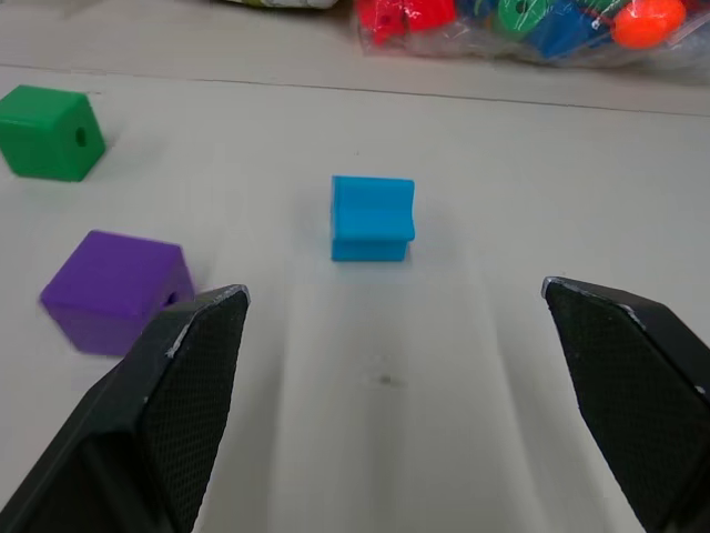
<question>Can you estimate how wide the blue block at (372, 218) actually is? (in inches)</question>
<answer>approx. 1.1 in</answer>
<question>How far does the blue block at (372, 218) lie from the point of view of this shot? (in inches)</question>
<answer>approx. 6.1 in</answer>
